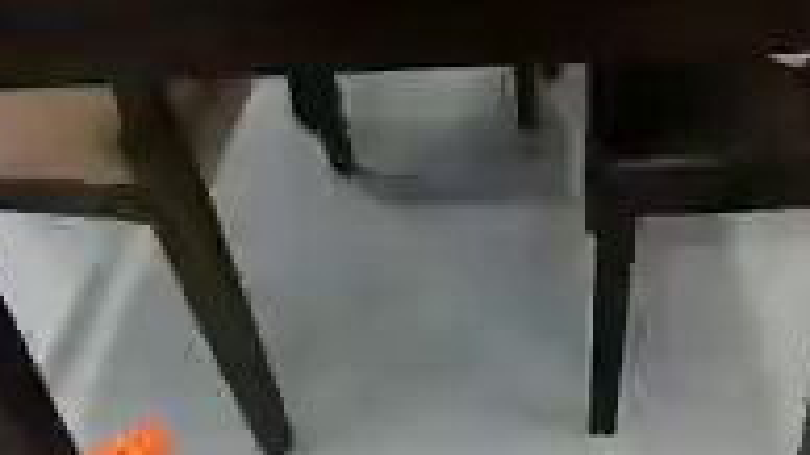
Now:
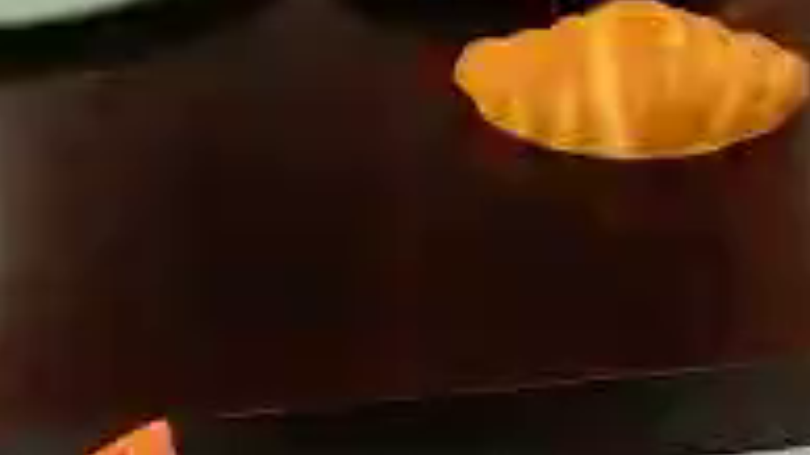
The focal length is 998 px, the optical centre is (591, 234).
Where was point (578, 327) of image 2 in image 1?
out of view
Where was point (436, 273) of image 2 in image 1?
out of view
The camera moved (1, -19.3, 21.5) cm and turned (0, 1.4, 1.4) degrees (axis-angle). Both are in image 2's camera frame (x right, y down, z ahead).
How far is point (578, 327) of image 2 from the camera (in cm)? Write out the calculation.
In image 1: out of view, so can't triangulate
Depth ~ 33.0 cm
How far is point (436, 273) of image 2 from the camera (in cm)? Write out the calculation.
In image 1: out of view, so can't triangulate
Depth ~ 34.8 cm
